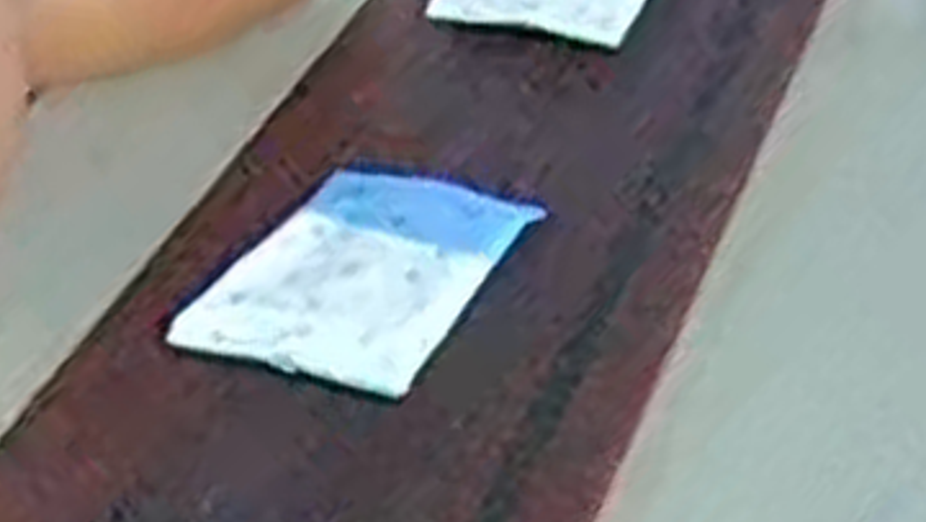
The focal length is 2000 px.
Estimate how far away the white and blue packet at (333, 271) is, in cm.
72.6
